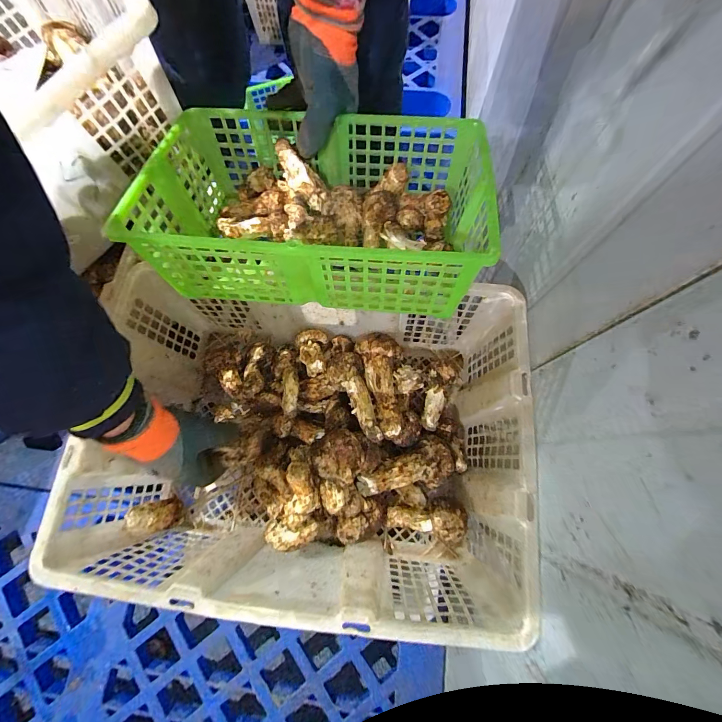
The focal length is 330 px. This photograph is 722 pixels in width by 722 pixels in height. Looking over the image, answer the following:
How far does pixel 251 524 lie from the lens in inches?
18.26

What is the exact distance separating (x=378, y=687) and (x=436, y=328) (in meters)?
0.585

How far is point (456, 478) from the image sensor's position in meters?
0.461

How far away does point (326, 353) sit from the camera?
515mm

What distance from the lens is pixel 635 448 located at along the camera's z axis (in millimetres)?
207

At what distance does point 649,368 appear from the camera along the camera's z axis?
20.3 cm

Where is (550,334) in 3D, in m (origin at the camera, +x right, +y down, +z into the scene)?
(0.193, -0.027, 0.337)

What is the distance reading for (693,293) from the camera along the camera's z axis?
0.180m

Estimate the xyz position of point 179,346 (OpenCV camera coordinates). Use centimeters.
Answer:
(-27.1, -2.1, 49.4)

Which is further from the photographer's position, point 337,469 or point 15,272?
point 337,469

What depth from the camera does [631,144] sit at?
250 mm

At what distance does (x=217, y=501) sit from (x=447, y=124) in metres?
0.568

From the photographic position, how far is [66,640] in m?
0.564

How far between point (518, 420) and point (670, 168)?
230mm

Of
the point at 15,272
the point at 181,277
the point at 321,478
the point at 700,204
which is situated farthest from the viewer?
the point at 321,478

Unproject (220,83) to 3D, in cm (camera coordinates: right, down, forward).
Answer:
(-19.9, -39.4, 46.9)

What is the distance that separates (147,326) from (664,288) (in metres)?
0.520

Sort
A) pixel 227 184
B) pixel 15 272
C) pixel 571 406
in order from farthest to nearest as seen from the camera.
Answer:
pixel 227 184
pixel 571 406
pixel 15 272

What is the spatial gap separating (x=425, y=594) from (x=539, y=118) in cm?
59.5

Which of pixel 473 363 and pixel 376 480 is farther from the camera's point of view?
pixel 473 363

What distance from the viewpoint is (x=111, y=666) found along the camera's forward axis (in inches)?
21.84

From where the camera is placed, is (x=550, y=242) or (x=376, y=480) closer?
(x=550, y=242)

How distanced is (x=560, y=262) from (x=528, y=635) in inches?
13.37
